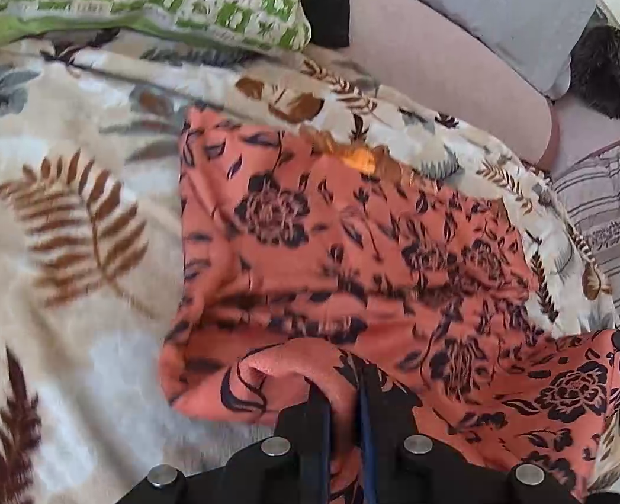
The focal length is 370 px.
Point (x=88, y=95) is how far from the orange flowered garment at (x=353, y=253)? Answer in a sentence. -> Measured in 3D, the distance from the orange flowered garment at (x=353, y=253) to point (x=88, y=95) is 332mm.
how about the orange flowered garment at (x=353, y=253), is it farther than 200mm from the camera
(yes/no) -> Yes
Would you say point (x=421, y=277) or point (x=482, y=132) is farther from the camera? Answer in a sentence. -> Comparing point (x=482, y=132) and point (x=421, y=277), the more distant object is point (x=482, y=132).
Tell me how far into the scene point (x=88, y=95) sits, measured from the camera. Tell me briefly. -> The image puts point (x=88, y=95) at a depth of 314mm.
